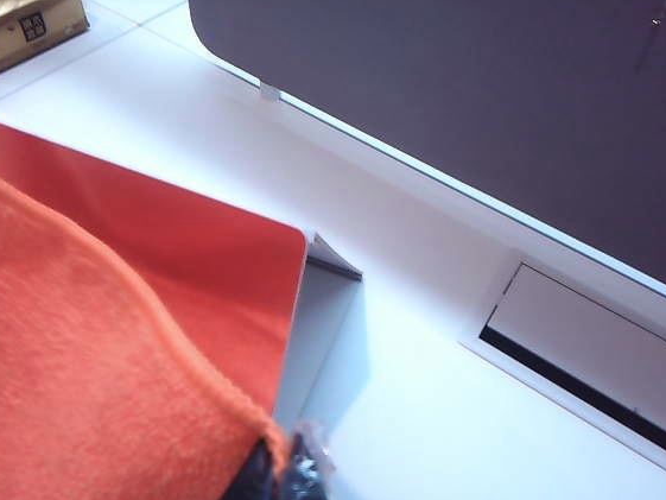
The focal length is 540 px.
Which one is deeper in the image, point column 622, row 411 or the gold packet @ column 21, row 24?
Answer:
The gold packet @ column 21, row 24
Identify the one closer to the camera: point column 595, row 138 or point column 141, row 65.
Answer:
Point column 595, row 138
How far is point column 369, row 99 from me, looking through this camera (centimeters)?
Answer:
50.2 centimetres
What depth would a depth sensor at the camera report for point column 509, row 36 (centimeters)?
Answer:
38.7 centimetres
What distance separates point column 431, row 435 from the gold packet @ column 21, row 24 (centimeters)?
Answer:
56.8 centimetres
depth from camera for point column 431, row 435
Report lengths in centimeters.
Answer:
37.6 centimetres
